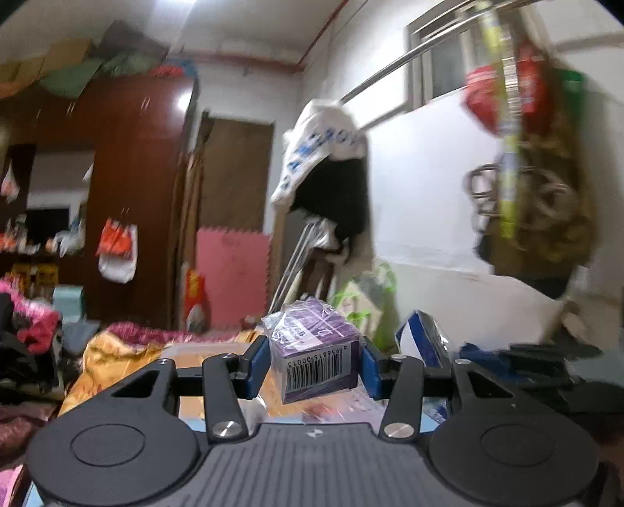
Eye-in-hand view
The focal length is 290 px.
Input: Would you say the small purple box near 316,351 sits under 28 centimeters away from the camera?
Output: Yes
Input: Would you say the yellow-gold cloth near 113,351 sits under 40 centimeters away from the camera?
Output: No
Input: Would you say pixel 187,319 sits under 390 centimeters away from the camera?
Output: Yes
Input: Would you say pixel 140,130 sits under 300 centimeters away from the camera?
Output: Yes
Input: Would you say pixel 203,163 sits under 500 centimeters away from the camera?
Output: Yes
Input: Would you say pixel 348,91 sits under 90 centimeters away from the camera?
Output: No
